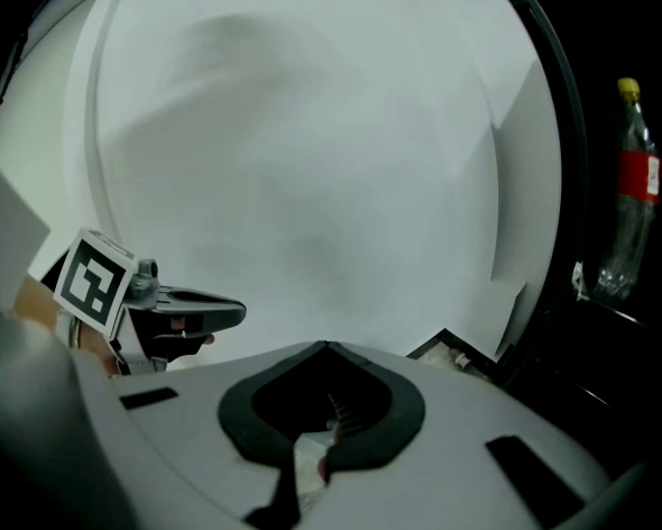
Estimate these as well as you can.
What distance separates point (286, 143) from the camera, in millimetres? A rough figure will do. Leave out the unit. 281
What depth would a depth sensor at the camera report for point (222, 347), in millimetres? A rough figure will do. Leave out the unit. 348
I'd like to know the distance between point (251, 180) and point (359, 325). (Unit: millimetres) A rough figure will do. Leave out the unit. 448
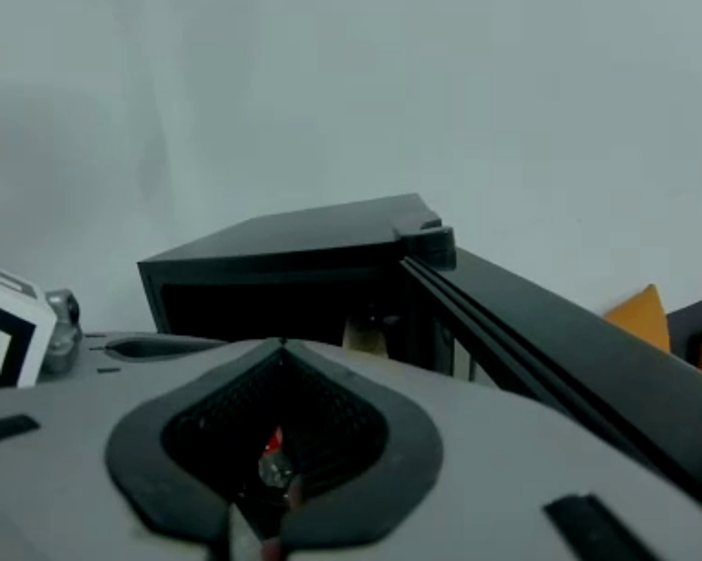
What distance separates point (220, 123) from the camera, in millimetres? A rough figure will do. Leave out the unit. 540
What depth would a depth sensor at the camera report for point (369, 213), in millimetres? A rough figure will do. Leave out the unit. 411
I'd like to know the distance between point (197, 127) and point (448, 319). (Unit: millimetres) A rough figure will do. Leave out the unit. 710
